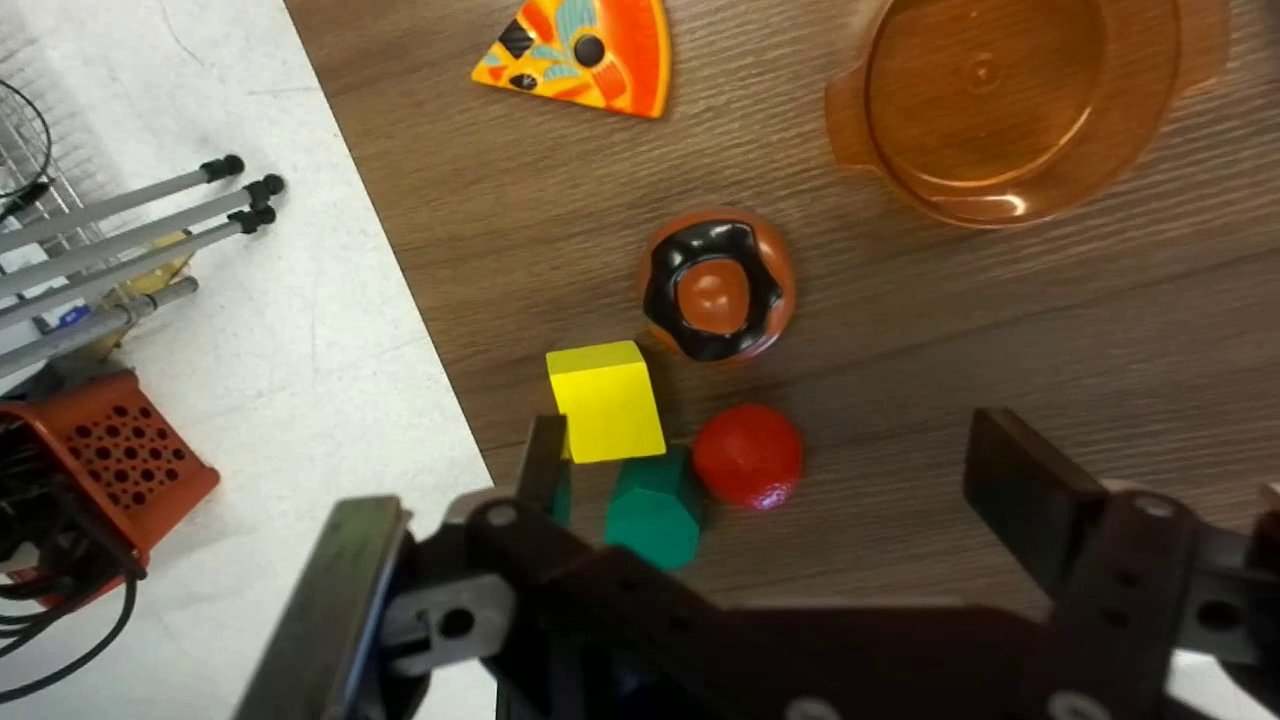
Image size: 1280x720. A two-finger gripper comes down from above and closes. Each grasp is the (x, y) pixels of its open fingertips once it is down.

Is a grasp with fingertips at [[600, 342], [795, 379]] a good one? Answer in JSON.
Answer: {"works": false, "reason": "slips"}

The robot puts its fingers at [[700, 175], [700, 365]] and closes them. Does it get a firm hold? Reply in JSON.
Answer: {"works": true}

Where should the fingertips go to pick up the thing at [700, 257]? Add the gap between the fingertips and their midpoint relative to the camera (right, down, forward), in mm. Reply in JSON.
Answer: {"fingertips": [[616, 251], [821, 300]], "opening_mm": 80, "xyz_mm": [30, -32, 278]}

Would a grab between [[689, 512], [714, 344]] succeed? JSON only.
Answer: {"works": false, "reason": "slips"}

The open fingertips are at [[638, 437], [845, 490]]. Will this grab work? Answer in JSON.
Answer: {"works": false, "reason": "blocked"}

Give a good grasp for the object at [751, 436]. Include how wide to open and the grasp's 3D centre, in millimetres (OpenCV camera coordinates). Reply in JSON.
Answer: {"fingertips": [[752, 516], [753, 352]], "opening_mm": 75, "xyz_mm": [47, 32, 299]}

